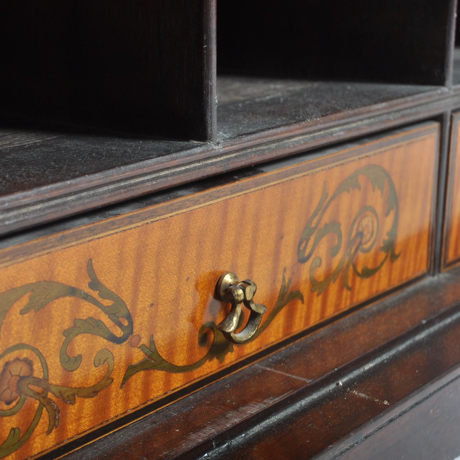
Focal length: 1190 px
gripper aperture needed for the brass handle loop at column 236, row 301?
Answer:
About 2.2 cm, judging by the image.
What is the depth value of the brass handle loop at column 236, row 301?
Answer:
Around 51.0 cm.
